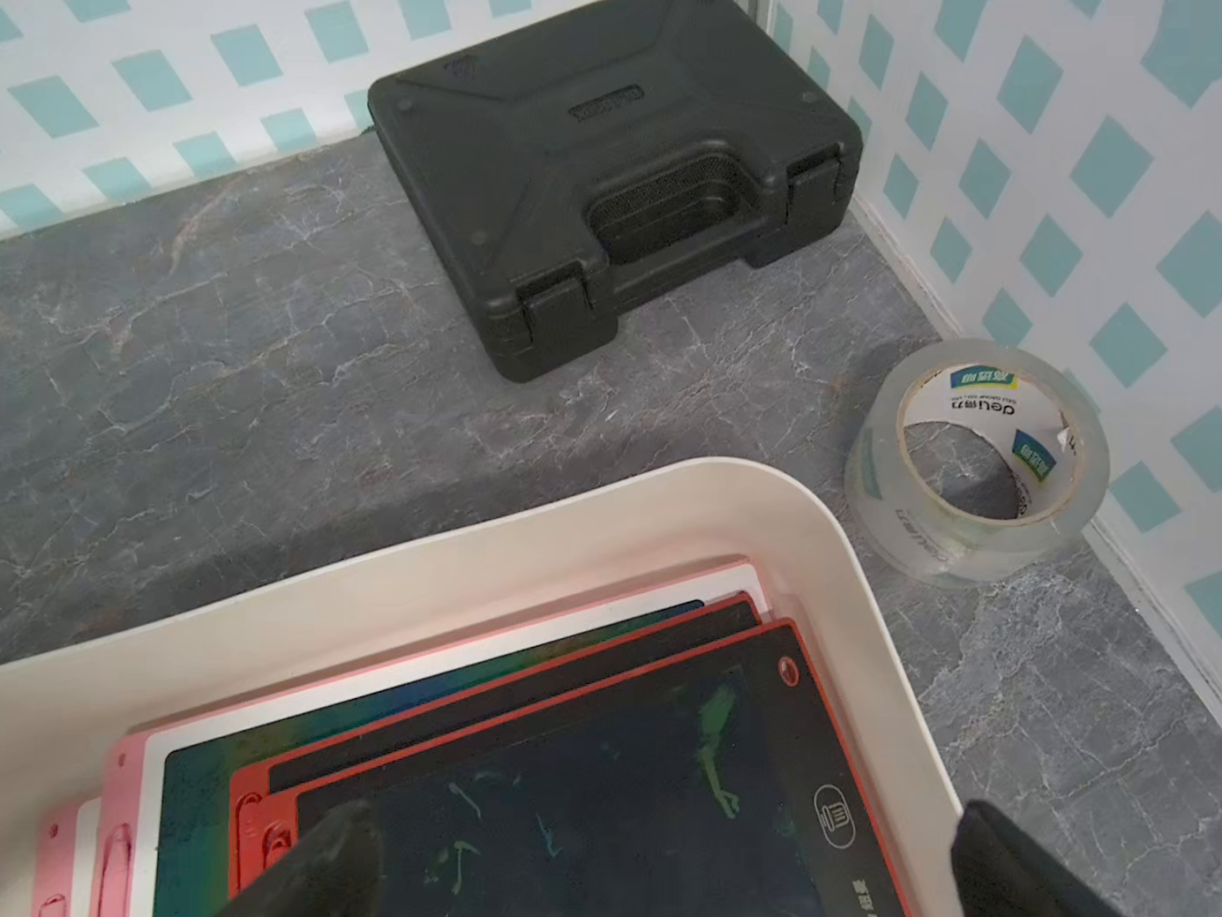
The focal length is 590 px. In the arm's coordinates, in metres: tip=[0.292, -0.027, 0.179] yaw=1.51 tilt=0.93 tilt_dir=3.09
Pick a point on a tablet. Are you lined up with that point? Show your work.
Tablet: pixel (644, 888)
Where the gripper would land if lowered vertically: (678, 844)
Offset right in the image: about -0.012 m
Offset up in the image: about -0.014 m
Image right, in the arm's axes = (cos(yaw), sin(yaw)) = (cos(1.51), sin(1.51)) = (0.061, 0.998)
Image up, in the arm's axes = (-sin(yaw), cos(yaw)) = (-0.998, 0.061)
Move = offset right * image right + offset up * image up = -0.012 * (0.061, 0.998) + (-0.014) * (-0.998, 0.061) = (0.013, -0.013) m
Goal = tip + move = (0.292, -0.027) + (0.013, -0.013) = (0.305, -0.040) m
Length of the move = sqrt(0.013^2 + (-0.013)^2) = 0.018 m
Lined up (within 0.02 m)? 0.018 < 0.02, so yes
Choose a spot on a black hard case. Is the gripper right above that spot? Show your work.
Black hard case: pixel (615, 148)
Where the gripper would land if lowered vertically: (678, 844)
Offset right in the image: about -0.034 m
Offset up in the image: about 0.313 m
Image right, in the arm's axes = (cos(yaw), sin(yaw)) = (cos(1.51), sin(1.51)) = (0.061, 0.998)
Image up, in the arm's axes = (-sin(yaw), cos(yaw)) = (-0.998, 0.061)
Move = offset right * image right + offset up * image up = -0.034 * (0.061, 0.998) + 0.313 * (-0.998, 0.061) = (-0.314, -0.015) m
Goal = tip + move = (0.292, -0.027) + (-0.314, -0.015) = (-0.022, -0.042) m
Length of the move = sqrt((-0.314)^2 + (-0.015)^2) = 0.314 m
Lined up (within 0.02 m)? 0.314 >= 0.02, so no
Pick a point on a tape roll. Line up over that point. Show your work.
Tape roll: pixel (974, 384)
Where the gripper would land if lowered vertically: (678, 844)
Offset right in the image: about 0.149 m
Offset up in the image: about 0.191 m
Image right, in the arm's axes = (cos(yaw), sin(yaw)) = (cos(1.51), sin(1.51)) = (0.061, 0.998)
Image up, in the arm's axes = (-sin(yaw), cos(yaw)) = (-0.998, 0.061)
Move = offset right * image right + offset up * image up = 0.149 * (0.061, 0.998) + 0.191 * (-0.998, 0.061) = (-0.182, 0.160) m
Goal = tip + move = (0.292, -0.027) + (-0.182, 0.160) = (0.110, 0.133) m
Length of the move = sqrt((-0.182)^2 + 0.160^2) = 0.242 m
Lined up before the move (within 0.02 m)? 0.242 >= 0.02, so no
